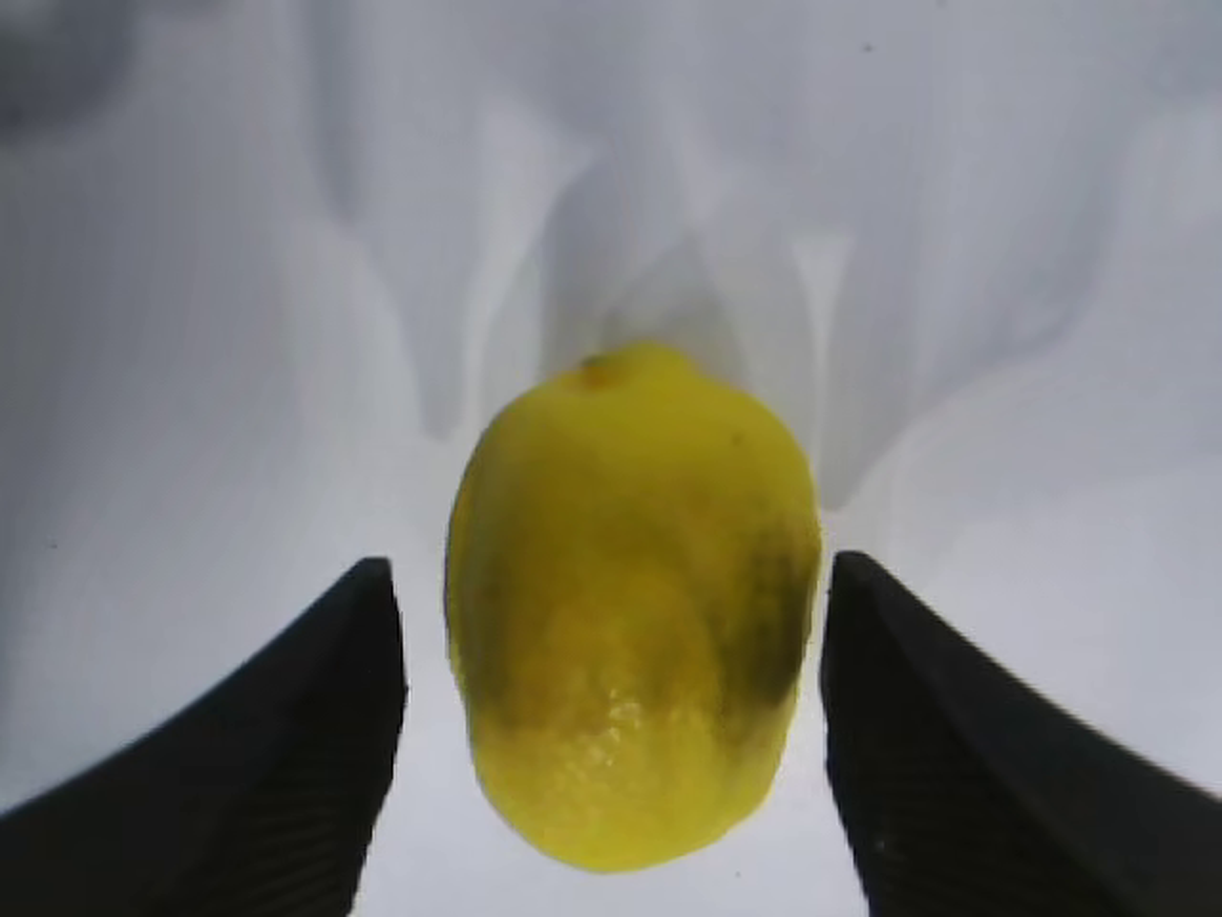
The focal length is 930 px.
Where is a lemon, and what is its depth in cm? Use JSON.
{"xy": [634, 545], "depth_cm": 10.6}
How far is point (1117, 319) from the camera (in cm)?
12.2
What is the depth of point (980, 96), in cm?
11.6
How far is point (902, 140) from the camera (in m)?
0.12
